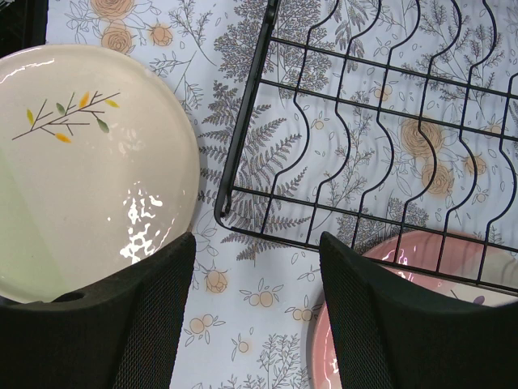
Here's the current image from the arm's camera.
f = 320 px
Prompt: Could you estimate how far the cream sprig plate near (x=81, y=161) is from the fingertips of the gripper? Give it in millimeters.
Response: 188

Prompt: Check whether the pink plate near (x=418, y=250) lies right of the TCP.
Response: yes

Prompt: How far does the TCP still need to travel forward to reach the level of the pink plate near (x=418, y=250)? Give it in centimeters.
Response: 5.6

